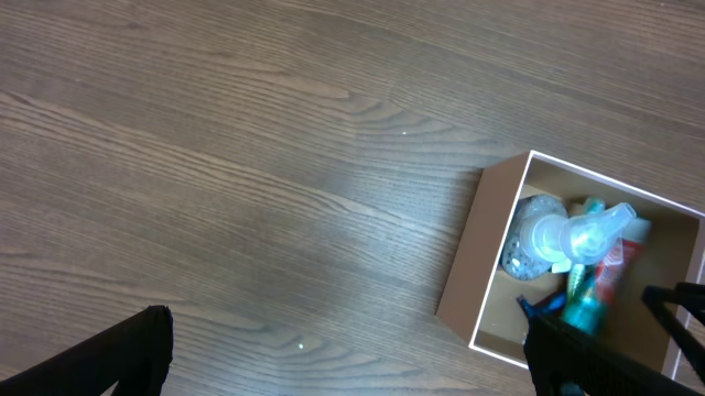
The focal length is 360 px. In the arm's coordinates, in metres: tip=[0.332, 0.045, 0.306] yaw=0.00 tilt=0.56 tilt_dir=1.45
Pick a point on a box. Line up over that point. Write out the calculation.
Box: at (657, 271)
Going straight down, the gripper lands at: (331, 254)
Error right in the image ≈ 0.333 m
Error up in the image ≈ -0.012 m
Image right, in the arm's axes = (cos(yaw), sin(yaw)) = (cos(0.00), sin(0.00)) = (1.000, 0.000)
Image up, in the arm's axes = (-sin(yaw), cos(yaw)) = (0.000, 1.000)
Move = error right × image right + error up × image up = 0.333 × (1.000, 0.000) + (-0.012) × (0.000, 1.000) = (0.333, -0.012) m
Target = tip + move = (0.332, 0.045) + (0.333, -0.012) = (0.665, 0.033) m
Length of the move = √(0.333² + (-0.012)²) = 0.333 m
Already lined up (within 0.02 m)? 0.333 ≥ 0.02, so no
